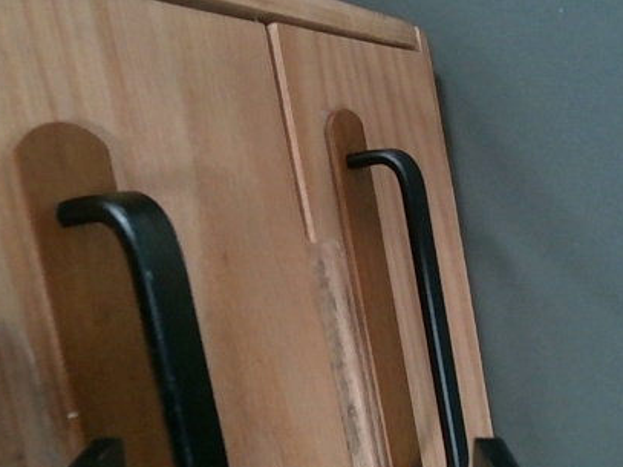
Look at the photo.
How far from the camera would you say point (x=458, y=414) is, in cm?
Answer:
27.5 cm
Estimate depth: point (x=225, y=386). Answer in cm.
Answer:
19.8 cm
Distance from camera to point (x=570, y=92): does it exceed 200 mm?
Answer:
yes
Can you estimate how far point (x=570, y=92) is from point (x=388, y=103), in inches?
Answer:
4.5 in
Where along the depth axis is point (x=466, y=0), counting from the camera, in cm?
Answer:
36.7 cm
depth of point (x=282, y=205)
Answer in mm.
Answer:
235 mm
